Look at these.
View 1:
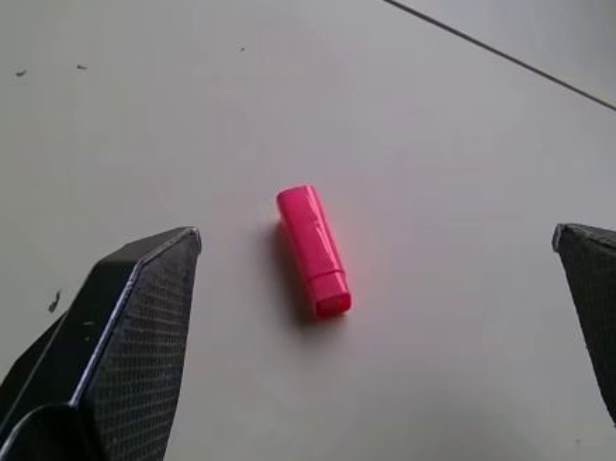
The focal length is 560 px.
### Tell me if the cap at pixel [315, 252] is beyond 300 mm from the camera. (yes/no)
no

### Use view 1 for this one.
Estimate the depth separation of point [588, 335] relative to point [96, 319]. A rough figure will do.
approximately 27 mm

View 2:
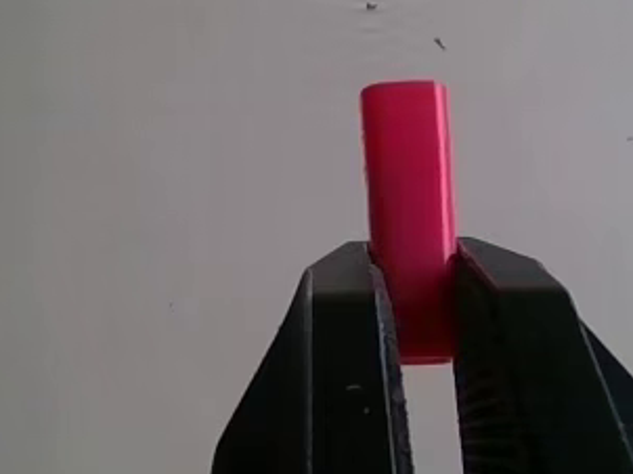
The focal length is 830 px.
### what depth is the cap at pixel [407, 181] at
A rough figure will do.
approximately 97 mm

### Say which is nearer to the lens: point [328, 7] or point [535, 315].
point [535, 315]

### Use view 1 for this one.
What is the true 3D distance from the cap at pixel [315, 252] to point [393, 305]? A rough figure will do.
approximately 22 mm

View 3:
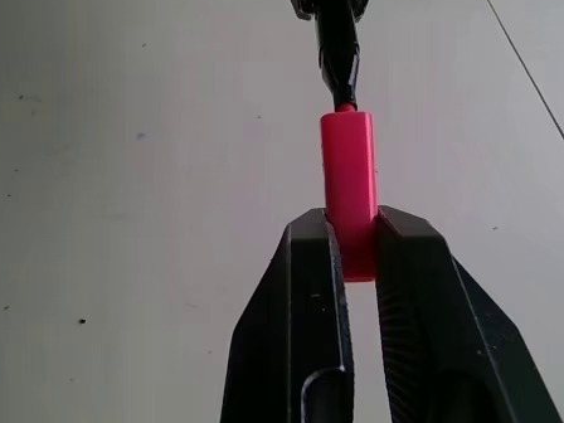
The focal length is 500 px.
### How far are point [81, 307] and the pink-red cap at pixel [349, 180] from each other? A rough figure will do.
approximately 109 mm

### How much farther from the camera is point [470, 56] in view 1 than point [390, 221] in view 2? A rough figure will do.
89 mm

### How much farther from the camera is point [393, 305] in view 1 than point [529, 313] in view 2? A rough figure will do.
54 mm

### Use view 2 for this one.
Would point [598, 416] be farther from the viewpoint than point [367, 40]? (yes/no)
no

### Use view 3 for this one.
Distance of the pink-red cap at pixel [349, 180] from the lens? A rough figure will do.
approximately 97 mm

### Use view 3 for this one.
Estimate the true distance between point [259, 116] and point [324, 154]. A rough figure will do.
approximately 128 mm

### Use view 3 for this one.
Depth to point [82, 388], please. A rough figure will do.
approximately 149 mm

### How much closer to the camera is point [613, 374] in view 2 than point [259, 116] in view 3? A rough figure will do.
151 mm

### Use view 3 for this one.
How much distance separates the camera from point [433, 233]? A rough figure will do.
approximately 81 mm

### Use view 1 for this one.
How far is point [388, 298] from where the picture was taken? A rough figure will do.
approximately 132 mm

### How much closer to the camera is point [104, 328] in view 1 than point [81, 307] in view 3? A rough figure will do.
99 mm

